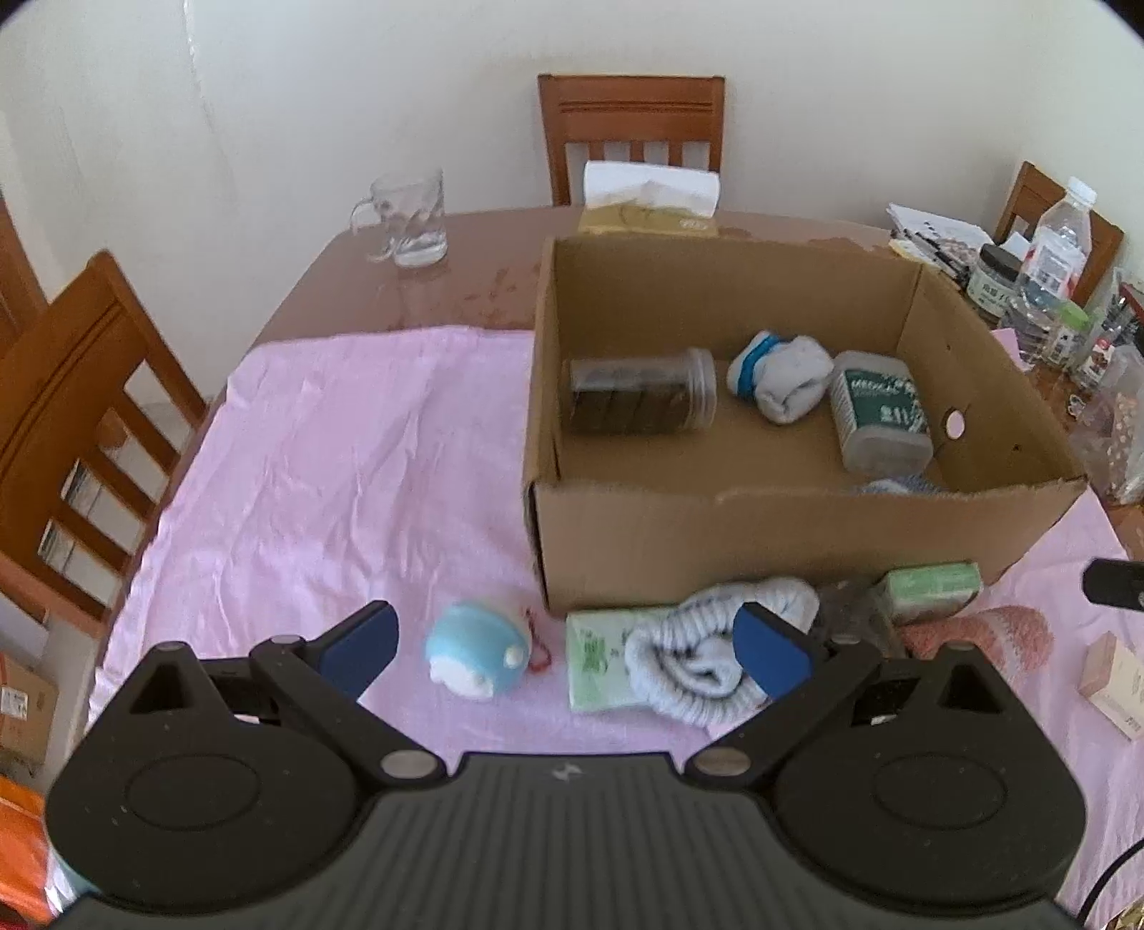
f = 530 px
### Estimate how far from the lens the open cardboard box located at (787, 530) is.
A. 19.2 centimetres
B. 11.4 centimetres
A

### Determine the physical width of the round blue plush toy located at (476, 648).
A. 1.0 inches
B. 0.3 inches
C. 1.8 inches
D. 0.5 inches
C

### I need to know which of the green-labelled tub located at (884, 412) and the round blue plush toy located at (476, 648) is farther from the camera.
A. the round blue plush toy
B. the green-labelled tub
B

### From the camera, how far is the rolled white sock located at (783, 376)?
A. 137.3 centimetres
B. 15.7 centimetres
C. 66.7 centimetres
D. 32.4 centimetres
D

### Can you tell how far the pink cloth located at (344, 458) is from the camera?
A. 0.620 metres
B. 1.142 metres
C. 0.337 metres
C

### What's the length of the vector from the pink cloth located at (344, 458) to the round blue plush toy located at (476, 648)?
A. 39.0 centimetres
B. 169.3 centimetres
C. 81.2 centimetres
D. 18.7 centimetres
D

